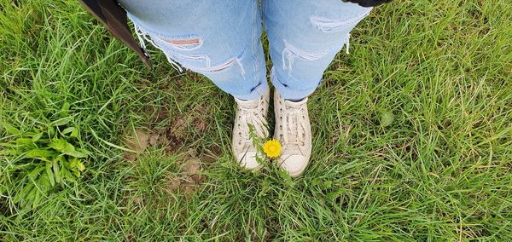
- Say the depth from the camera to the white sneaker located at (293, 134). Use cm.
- 135.2 centimetres
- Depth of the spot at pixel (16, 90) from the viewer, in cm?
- 138.2 centimetres
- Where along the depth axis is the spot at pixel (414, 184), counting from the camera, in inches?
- 52.3 inches
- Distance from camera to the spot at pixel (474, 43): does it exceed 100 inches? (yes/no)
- no
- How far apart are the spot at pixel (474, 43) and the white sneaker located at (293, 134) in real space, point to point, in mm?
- 556 millimetres
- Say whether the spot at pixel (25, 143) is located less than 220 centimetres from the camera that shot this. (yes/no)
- yes
